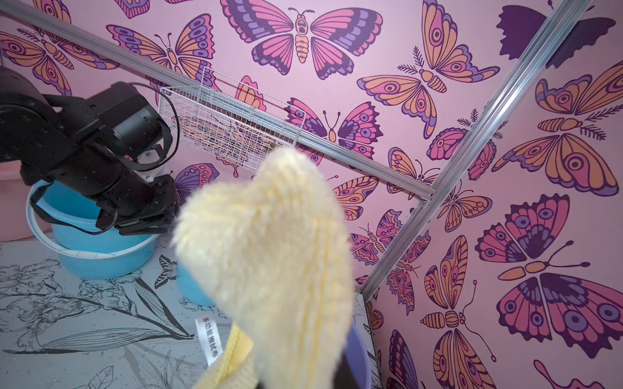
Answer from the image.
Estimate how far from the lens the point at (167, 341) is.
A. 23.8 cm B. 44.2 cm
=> B
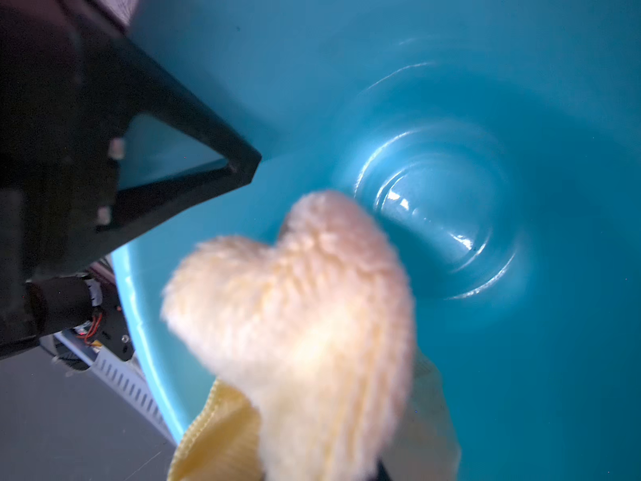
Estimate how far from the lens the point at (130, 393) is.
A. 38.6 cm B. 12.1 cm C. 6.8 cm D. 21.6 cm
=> A
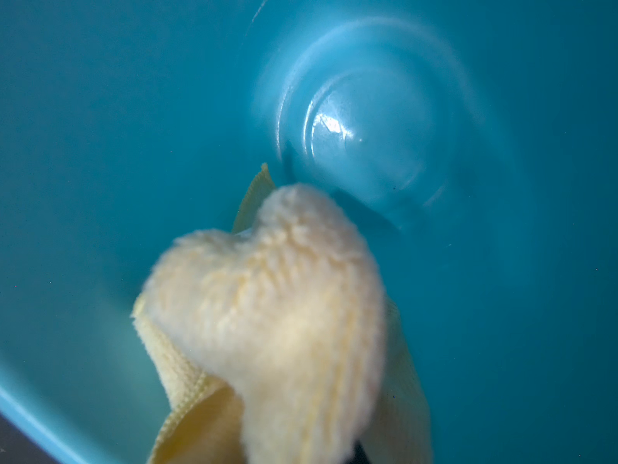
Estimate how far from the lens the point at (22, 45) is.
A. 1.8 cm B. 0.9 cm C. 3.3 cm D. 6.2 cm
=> D
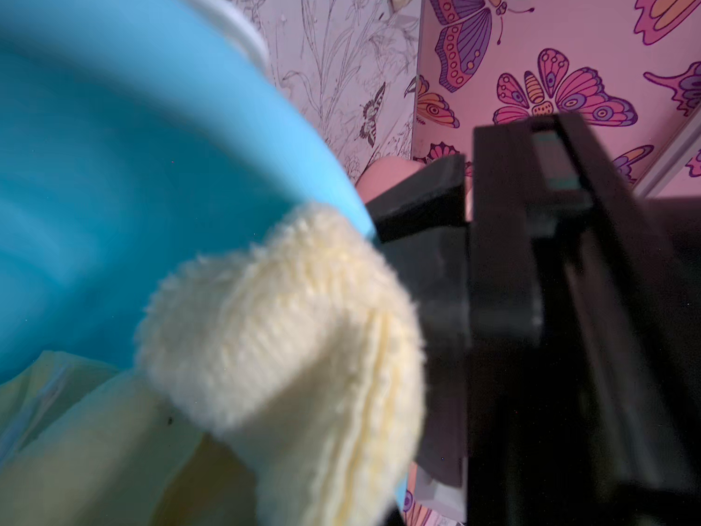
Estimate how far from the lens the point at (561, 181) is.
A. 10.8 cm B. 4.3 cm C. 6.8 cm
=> C
